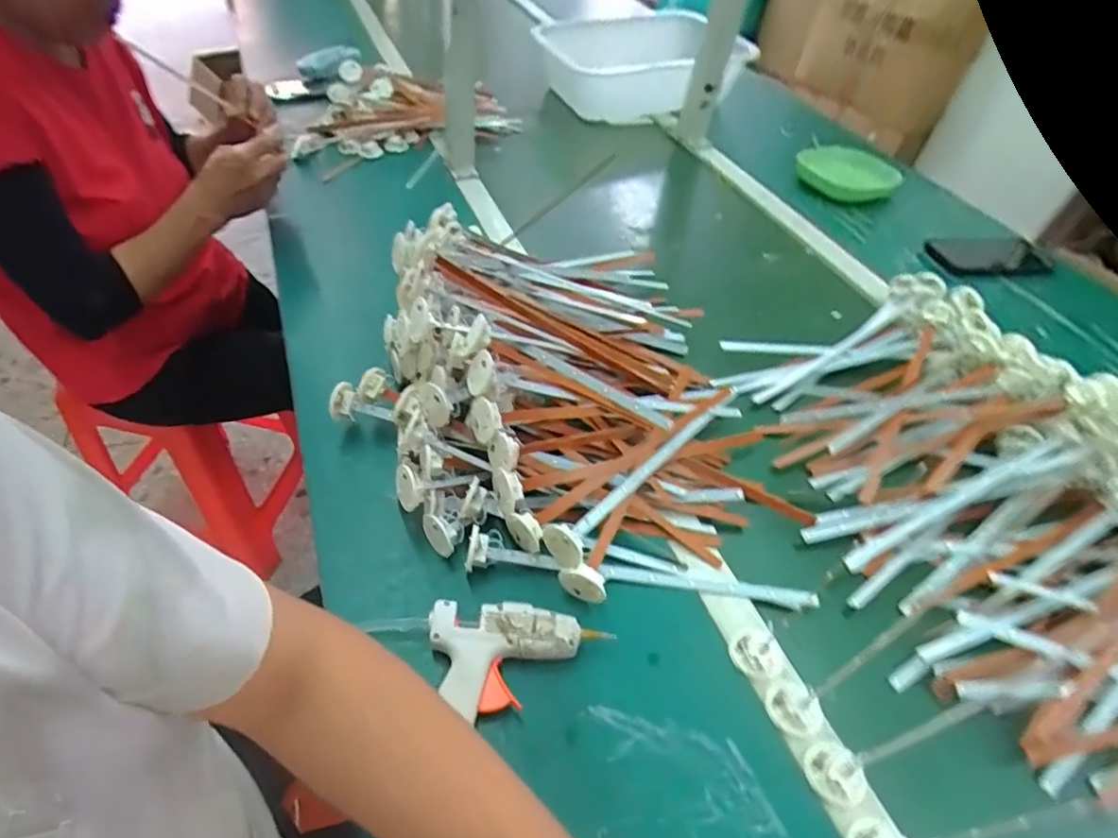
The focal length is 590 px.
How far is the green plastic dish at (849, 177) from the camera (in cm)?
99.6
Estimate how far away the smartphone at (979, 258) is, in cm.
86.6
